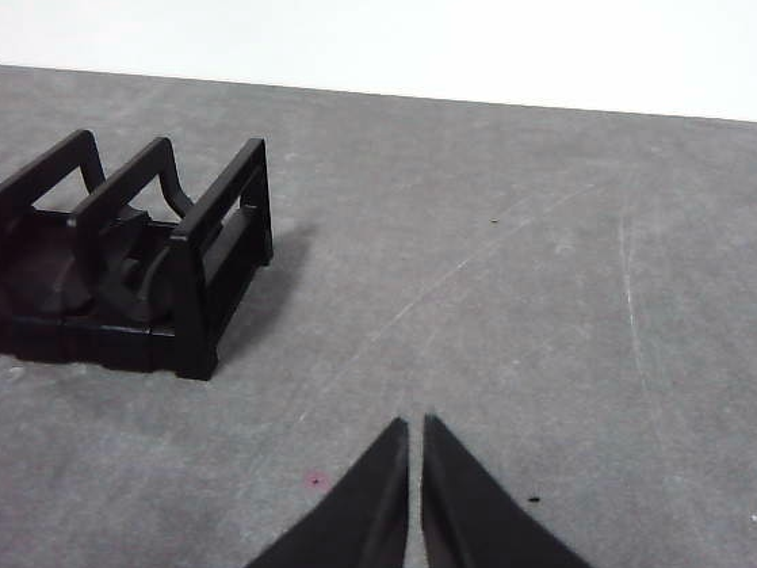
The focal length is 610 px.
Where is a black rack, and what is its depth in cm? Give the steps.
Position in the image: (106, 285)
Edge pixels: (111, 367), (122, 167)
Size in pixels = √((122 − 111)² + (367 − 167)²) = 200 px
Real size ≈ 9.7 cm
Depth = focal length × real size / size in pixels = 610 × 9.7 / 200 = 29.6 cm
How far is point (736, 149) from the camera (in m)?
0.62
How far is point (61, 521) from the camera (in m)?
0.23
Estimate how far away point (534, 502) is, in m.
0.25
